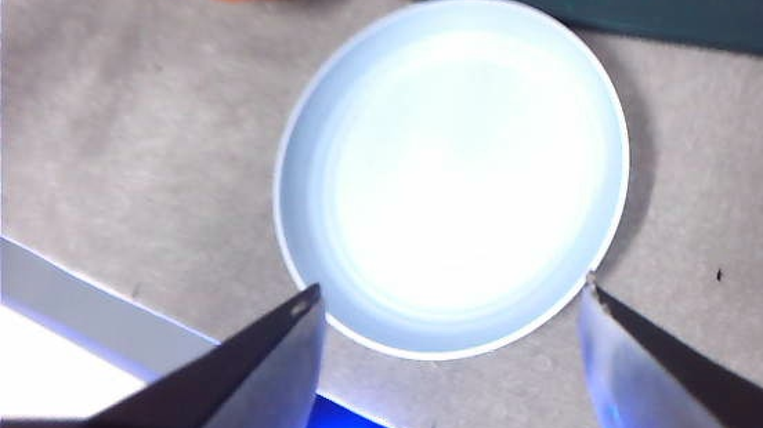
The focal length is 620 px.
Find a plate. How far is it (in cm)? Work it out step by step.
Position in the image: (452, 160)
Edge pixels: (343, 47), (560, 306)
Size in the image = sqrt((560 - 343)^2 + (306 - 47)^2) = 338 px
True size ≈ 19.7 cm
Distance = focal length * true size / size in the image = 620 * 19.7 / 338 = 36.1 cm
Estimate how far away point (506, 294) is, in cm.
32.7
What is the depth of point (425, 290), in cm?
34.2
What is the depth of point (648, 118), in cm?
32.7
